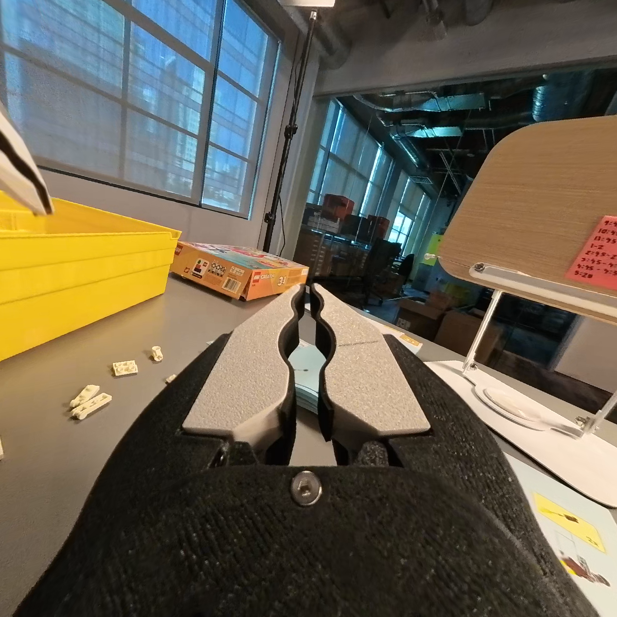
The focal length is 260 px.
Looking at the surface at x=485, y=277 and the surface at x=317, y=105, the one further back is the surface at x=317, y=105.
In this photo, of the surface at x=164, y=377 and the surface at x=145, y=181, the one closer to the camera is the surface at x=164, y=377.
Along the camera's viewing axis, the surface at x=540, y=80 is 8.4ft out.
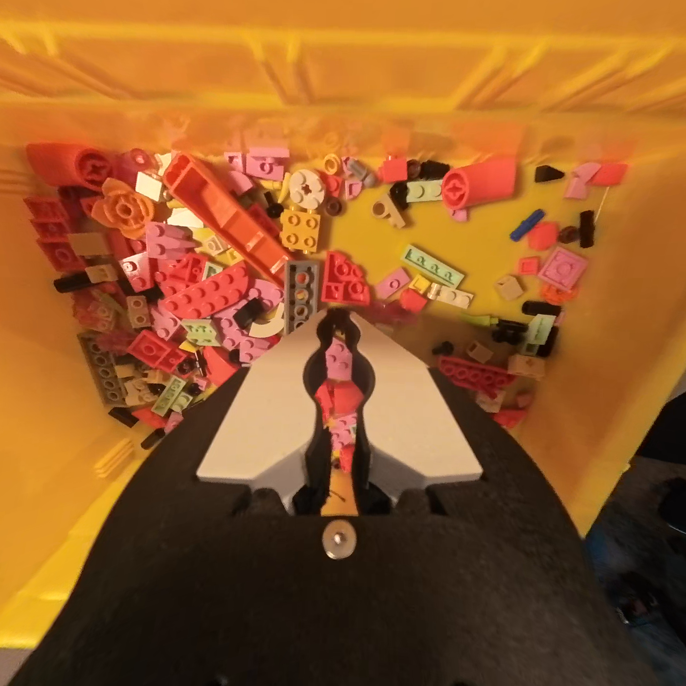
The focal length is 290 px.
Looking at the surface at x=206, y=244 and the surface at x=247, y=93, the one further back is the surface at x=206, y=244.
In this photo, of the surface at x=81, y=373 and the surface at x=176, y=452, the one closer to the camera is the surface at x=176, y=452.
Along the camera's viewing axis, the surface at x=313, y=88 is 0.2ft out.
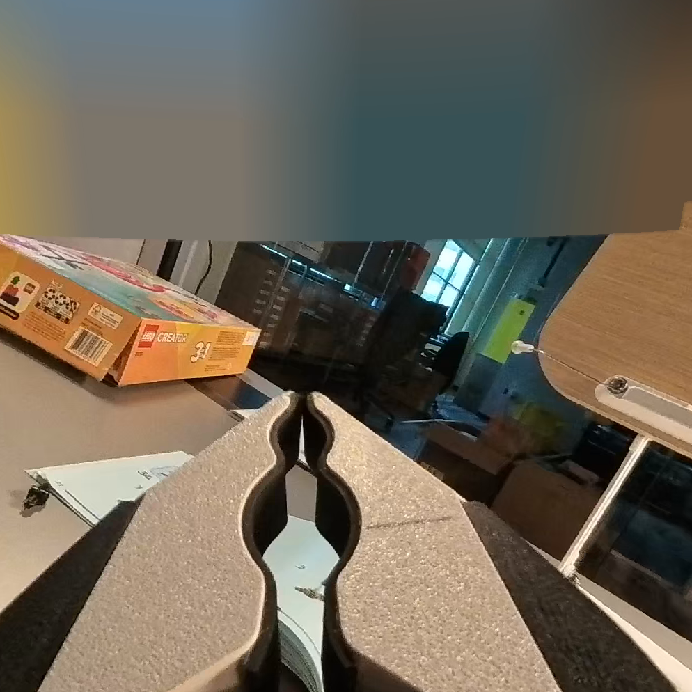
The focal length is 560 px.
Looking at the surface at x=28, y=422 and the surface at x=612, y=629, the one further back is the surface at x=28, y=422.
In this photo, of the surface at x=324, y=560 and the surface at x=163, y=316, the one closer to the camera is the surface at x=324, y=560.
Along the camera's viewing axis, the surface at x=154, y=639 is 0.2ft out.
